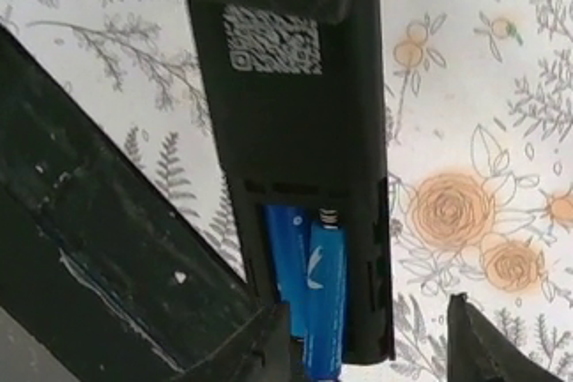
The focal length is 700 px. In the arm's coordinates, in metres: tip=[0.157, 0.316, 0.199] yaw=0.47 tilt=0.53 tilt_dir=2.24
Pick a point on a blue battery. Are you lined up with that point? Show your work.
Blue battery: pixel (287, 223)
Where the gripper would land: (381, 274)
Offset right in the picture ≈ -0.021 m
Offset up in the picture ≈ 0.014 m
Picture right, in the arm's axes = (cos(yaw), sin(yaw)) = (cos(0.47), sin(0.47)) = (0.892, 0.453)
Picture up, in the arm's axes = (-sin(yaw), cos(yaw)) = (-0.453, 0.892)
Move = offset right × picture right + offset up × picture up = -0.021 × (0.892, 0.453) + 0.014 × (-0.453, 0.892) = (-0.025, 0.003) m
Goal = tip + move = (0.157, 0.316) + (-0.025, 0.003) = (0.132, 0.319) m
Distance to move = √((-0.025)² + 0.003²) = 0.025 m
Lined up (within 0.02 m)? 0.025 ≥ 0.02, so no
